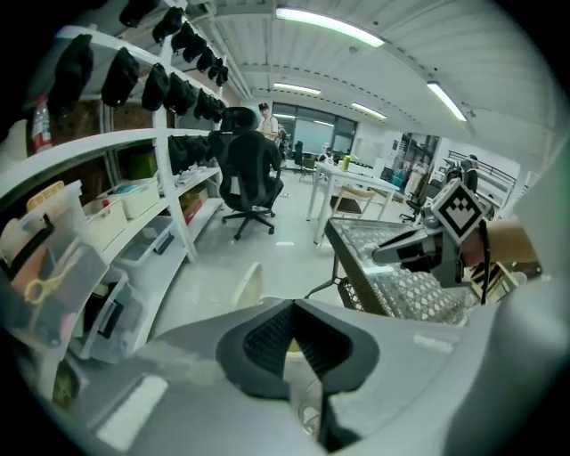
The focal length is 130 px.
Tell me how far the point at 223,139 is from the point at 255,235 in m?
0.964

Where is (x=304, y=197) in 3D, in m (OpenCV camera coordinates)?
(0.319, -0.683, 2.606)

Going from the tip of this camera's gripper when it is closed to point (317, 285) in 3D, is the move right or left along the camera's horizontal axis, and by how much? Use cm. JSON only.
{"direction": "right", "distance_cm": 23.3}

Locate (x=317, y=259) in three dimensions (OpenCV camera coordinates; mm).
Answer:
(287, 275, 1277)

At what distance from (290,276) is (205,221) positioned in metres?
1.012

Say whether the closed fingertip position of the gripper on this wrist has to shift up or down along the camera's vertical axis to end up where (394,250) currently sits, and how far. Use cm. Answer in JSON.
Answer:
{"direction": "up", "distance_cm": 2.3}

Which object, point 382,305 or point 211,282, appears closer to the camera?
point 382,305

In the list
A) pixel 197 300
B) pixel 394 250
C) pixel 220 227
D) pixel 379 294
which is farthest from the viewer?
pixel 220 227

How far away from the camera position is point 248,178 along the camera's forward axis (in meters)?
1.049

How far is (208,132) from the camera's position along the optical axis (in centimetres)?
104.0

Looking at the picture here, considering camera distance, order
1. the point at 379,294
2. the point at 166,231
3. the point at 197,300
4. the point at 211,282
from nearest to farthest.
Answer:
the point at 379,294
the point at 166,231
the point at 197,300
the point at 211,282

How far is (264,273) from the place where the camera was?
1.063 metres

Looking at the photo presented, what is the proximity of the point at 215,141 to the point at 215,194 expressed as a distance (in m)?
0.934

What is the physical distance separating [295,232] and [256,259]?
60.3cm

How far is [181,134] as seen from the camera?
0.672 metres

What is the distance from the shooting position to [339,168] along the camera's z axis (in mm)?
1195

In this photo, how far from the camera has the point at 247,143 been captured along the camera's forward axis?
0.864 metres

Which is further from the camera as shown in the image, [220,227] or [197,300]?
[220,227]

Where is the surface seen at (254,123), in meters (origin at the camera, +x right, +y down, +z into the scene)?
(-0.245, -0.785, 0.800)

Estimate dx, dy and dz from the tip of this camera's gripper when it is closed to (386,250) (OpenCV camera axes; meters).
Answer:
(0.152, -0.022, 0.080)

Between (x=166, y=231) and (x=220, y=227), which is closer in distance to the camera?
(x=166, y=231)

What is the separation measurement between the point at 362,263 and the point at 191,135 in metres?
1.385

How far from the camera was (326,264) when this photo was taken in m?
1.243

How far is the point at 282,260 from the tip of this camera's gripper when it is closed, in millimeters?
1120

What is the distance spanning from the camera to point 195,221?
3.982 feet

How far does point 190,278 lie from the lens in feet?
2.914

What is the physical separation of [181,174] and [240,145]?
0.481 m
